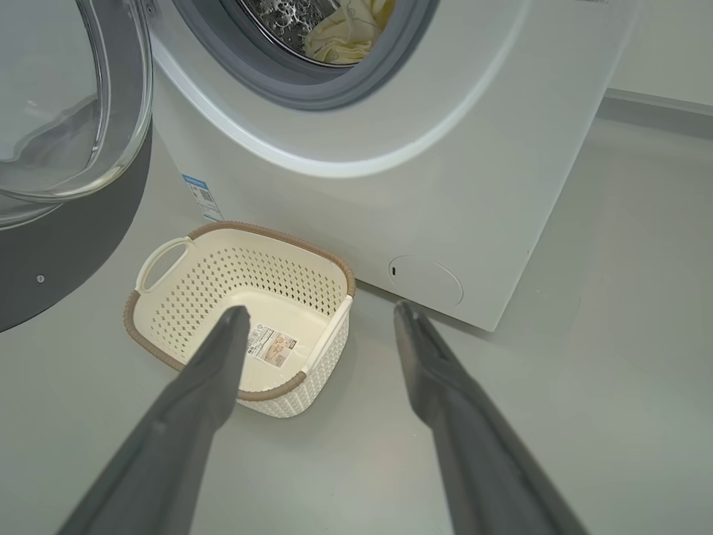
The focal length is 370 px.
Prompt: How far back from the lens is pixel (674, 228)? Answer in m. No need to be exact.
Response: 0.66 meters

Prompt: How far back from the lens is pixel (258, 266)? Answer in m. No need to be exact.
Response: 0.59 meters

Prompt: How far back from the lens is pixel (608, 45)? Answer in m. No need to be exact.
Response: 0.23 meters

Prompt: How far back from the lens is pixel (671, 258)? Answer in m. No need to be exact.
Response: 0.62 meters

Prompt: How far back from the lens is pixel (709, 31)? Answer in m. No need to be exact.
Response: 0.65 meters

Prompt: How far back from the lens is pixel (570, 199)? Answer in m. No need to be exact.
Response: 0.71 meters

